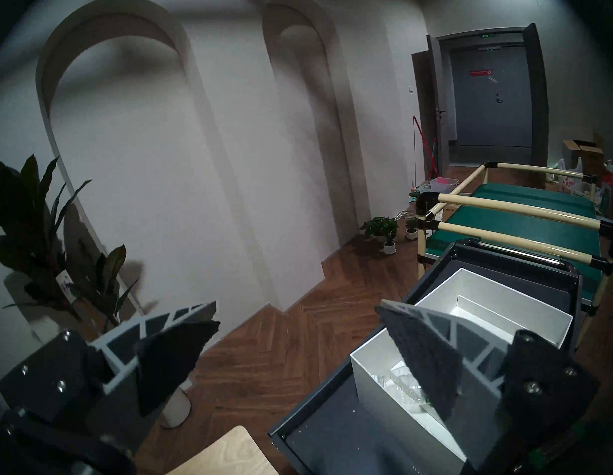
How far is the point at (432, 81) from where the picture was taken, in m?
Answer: about 3.529 m
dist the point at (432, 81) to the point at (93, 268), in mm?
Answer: about 4770 mm
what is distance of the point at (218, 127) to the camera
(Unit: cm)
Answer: about 132.1 cm
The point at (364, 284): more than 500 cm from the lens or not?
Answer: no
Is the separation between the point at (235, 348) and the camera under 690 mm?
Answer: no
